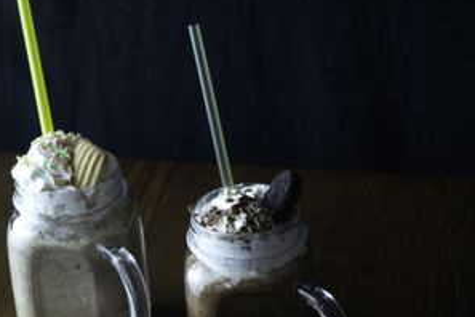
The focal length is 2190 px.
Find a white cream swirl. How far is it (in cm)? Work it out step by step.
Position in the image: (47, 164)
Endpoints: (21, 188), (75, 133)
Size in pixels = √((75 − 21)² + (188 − 133)²) = 77 px
True size ≈ 4.7 cm
Depth = focal length × true size ÷ size in pixels = 2190 × 4.7 ÷ 77 = 133.7 cm
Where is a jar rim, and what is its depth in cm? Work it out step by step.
Position in the image: (72, 199)
Endpoints: (15, 207), (127, 189)
Size in pixels = √((127 − 15)² + (207 − 189)²) = 113 px
True size ≈ 6.9 cm
Depth = focal length × true size ÷ size in pixels = 2190 × 6.9 ÷ 113 = 133.7 cm
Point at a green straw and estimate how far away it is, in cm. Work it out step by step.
Position in the image: (210, 106)
Endpoints: (192, 24), (227, 189)
Size in pixels = √((227 − 192)² + (189 − 24)²) = 169 px
True size ≈ 10.2 cm
Depth = focal length × true size ÷ size in pixels = 2190 × 10.2 ÷ 169 = 132.2 cm
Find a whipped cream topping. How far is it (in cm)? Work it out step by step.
Position in the image: (240, 237)
Endpoints: (187, 245), (306, 228)
Size in pixels = √((306 − 187)² + (245 − 228)²) = 120 px
True size ≈ 7.0 cm
Depth = focal length × true size ÷ size in pixels = 2190 × 7.0 ÷ 120 = 127.8 cm
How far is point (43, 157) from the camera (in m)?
1.325
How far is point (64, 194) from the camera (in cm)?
131.9
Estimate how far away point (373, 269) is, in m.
1.488
